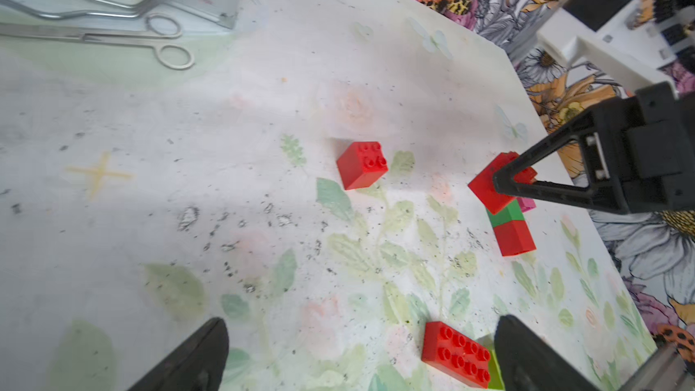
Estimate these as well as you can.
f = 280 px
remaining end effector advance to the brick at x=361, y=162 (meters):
0.175
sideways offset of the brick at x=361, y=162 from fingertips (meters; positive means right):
-0.003
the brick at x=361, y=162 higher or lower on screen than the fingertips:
higher
